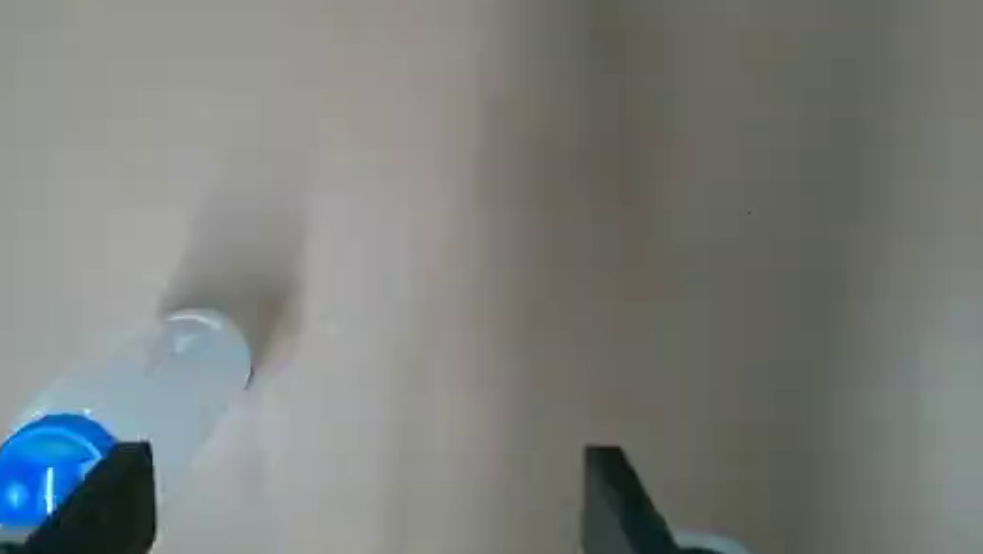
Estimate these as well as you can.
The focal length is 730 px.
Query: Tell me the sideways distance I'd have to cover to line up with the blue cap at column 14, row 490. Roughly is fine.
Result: Should be 0.18 metres to the left.
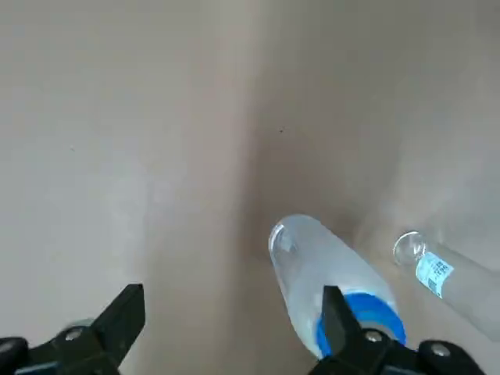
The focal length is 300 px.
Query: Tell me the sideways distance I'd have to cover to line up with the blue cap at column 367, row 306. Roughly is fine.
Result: Should be 0.09 metres to the right.
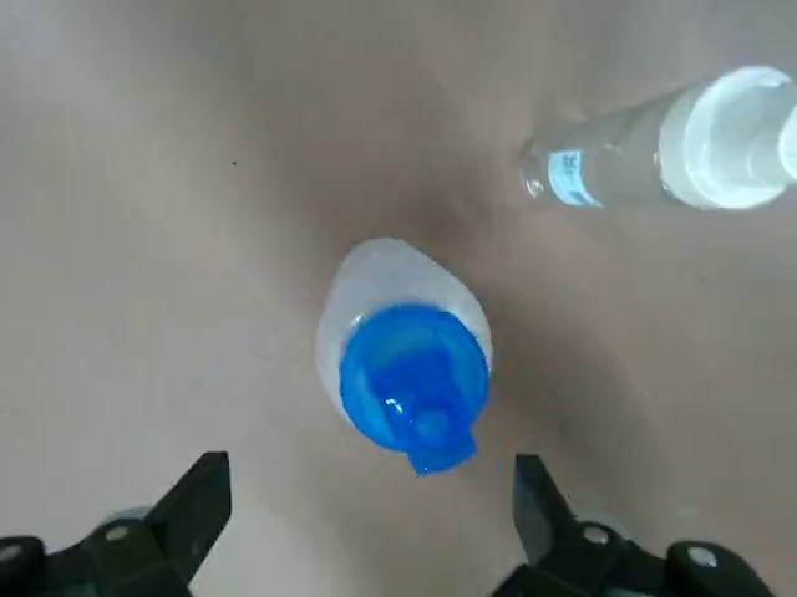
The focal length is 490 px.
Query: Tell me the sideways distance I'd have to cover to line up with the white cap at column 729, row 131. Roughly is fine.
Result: Should be 0.14 metres to the right.
